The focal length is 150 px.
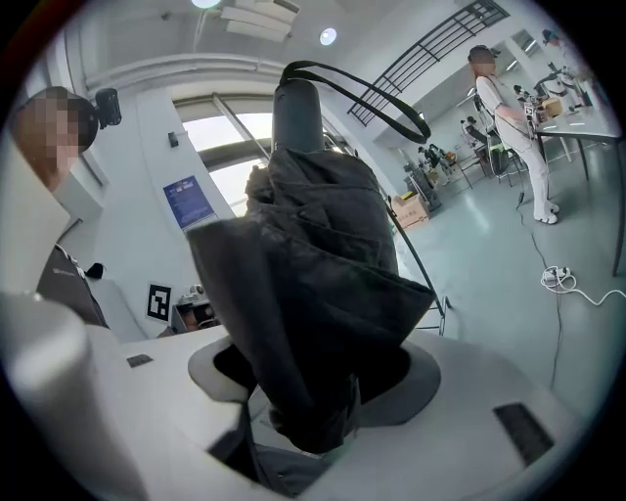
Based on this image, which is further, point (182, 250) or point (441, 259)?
point (441, 259)

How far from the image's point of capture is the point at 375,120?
352.2 cm

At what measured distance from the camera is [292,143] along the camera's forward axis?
0.357ft

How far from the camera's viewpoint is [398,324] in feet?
0.230

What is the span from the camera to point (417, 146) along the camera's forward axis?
3294 mm

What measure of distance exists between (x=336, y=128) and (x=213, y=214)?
4192mm

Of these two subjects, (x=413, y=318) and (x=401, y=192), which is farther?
(x=401, y=192)

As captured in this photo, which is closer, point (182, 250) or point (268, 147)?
point (182, 250)

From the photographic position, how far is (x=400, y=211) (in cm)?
275.7

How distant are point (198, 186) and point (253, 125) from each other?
1800mm

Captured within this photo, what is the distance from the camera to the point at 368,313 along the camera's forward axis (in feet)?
0.240

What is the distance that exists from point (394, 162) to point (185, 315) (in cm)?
528.4

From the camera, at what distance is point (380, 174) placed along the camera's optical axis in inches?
136.69

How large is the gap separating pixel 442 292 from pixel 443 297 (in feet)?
0.953

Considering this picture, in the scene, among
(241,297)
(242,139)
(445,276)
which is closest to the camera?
(241,297)

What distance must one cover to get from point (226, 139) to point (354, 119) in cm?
426.6

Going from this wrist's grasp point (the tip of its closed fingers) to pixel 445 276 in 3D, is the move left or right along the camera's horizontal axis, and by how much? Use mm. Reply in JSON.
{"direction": "right", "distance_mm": 1334}

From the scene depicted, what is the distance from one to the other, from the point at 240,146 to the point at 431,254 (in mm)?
2982

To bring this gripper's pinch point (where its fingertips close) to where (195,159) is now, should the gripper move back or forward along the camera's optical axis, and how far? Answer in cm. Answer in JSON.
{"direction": "forward", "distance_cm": 101.5}

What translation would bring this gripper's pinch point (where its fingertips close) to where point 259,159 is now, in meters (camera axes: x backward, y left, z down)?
(-1.858, 0.808, -1.375)

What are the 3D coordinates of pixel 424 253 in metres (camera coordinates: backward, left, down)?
(-1.767, -1.522, 0.086)

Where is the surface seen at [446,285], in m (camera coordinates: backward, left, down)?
(-1.097, -1.252, 0.354)

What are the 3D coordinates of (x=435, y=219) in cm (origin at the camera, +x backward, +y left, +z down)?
(-228.5, -228.2, -52.6)

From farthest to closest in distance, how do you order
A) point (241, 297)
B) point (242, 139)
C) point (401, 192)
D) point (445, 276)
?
point (401, 192) → point (242, 139) → point (445, 276) → point (241, 297)

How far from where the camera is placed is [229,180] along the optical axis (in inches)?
63.52

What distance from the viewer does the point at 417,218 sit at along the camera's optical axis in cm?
257.9

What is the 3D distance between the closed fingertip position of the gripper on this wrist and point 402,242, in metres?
2.934
